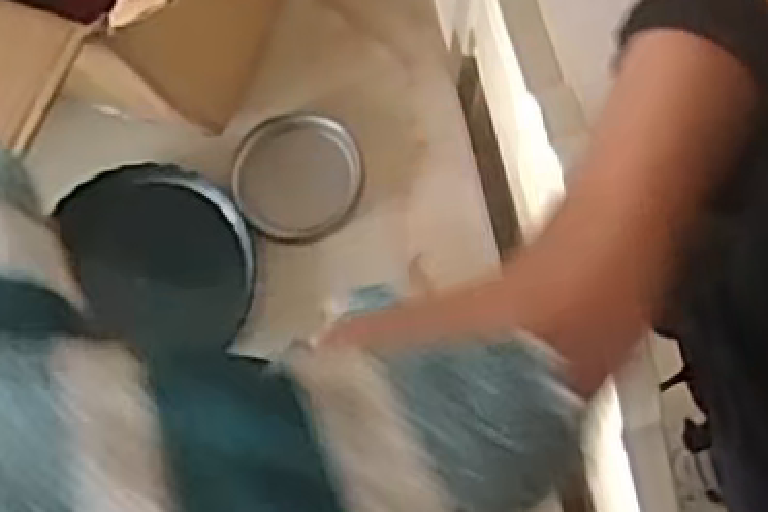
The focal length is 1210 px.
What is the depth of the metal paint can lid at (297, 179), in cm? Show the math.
Edge pixels: (229, 179), (365, 179)
Real size: about 8.3 cm
Apparent size = 365 - 229 = 136 px
Distance from the camera = focal length * real size / apparent size = 1210 * 8.3 / 136 = 73.8 cm
